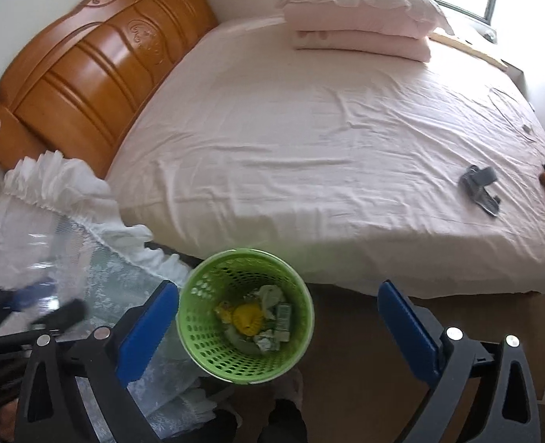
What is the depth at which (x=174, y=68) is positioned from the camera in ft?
3.091

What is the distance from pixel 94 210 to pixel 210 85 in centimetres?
73.6

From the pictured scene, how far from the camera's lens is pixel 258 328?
56.9 centimetres

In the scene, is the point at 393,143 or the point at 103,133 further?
the point at 103,133

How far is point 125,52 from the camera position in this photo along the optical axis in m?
0.649

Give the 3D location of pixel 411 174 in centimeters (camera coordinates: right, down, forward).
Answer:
(34.8, -11.6, 53.0)

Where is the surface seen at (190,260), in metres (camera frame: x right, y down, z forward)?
(-0.210, 0.099, 0.592)

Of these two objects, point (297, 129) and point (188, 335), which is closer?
point (188, 335)

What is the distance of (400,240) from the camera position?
0.463 meters

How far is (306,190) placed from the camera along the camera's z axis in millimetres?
550

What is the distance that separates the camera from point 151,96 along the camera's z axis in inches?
33.59

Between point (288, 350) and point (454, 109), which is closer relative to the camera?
point (288, 350)

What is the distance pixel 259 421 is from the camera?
0.730 metres

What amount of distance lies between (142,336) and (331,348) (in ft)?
3.010

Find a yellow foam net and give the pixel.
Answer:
(247, 318)

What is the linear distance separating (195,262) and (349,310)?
0.625 metres

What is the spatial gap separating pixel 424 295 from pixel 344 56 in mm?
943

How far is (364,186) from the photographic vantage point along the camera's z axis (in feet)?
1.752

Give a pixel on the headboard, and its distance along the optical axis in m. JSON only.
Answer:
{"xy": [94, 73], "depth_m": 0.550}

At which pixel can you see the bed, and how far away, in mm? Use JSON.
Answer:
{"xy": [337, 144], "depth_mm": 603}
